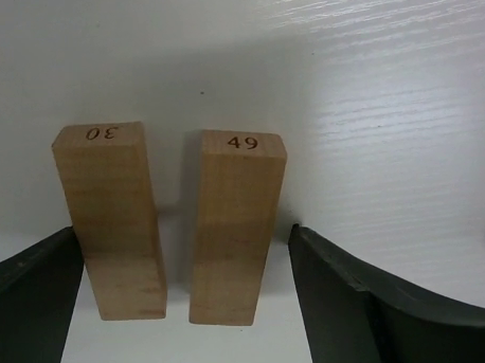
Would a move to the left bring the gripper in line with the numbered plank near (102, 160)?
Yes.

